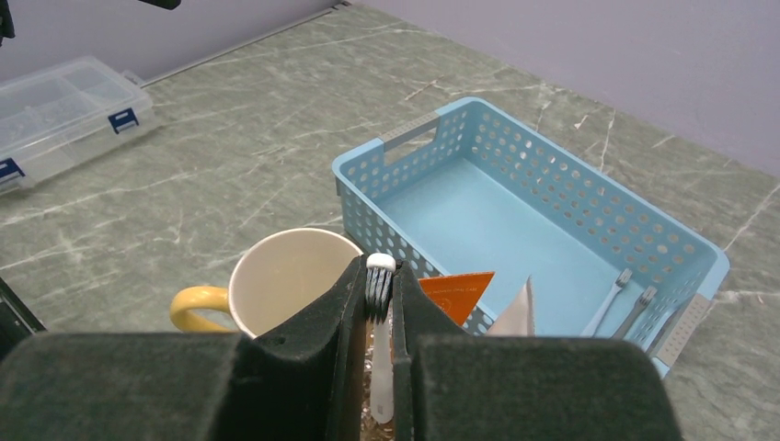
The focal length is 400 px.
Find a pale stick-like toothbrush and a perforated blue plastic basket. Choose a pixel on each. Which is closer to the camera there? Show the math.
Pale stick-like toothbrush: at (621, 280), depth ≈ 39.1 cm
Perforated blue plastic basket: at (488, 202), depth ≈ 46.3 cm
Compare the depths: 39.1 < 46.3
Closer: pale stick-like toothbrush
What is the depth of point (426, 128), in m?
0.419
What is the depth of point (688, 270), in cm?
36.0
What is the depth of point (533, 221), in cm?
44.9
